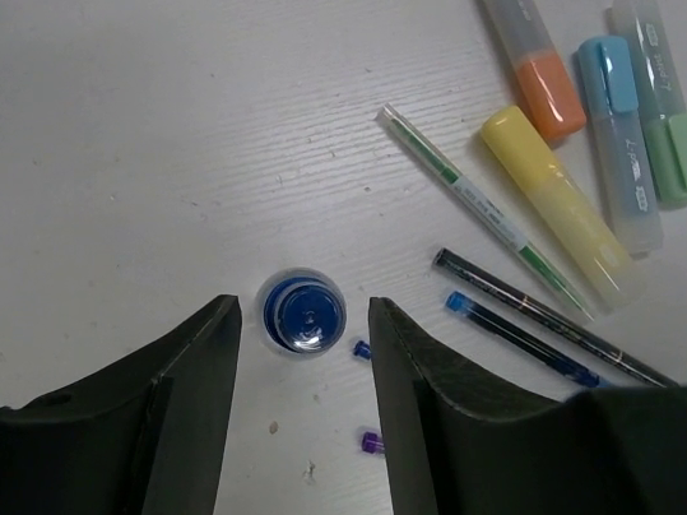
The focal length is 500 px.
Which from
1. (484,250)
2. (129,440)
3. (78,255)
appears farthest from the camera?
(484,250)

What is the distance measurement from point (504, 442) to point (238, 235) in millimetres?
210

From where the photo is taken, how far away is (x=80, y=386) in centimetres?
8.1

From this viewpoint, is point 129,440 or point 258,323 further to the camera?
point 258,323

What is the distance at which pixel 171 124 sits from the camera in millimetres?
245

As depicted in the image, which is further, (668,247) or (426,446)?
(668,247)

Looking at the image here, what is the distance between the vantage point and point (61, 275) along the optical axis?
0.231 meters

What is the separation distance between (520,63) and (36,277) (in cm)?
26.5

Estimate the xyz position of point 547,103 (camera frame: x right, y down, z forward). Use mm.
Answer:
(104, -78, 256)

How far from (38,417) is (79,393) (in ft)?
0.058

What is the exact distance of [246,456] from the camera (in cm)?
23.5

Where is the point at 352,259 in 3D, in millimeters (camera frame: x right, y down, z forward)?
(4, 1, 251)

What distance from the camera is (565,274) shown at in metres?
0.266

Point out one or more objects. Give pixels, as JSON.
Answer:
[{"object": "tiny clear blue-topped bottle", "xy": [301, 311]}]

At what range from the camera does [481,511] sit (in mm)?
59

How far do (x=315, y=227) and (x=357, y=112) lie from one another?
64 mm

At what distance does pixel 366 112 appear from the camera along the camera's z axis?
25.9 cm

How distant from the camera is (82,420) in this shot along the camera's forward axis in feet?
0.184
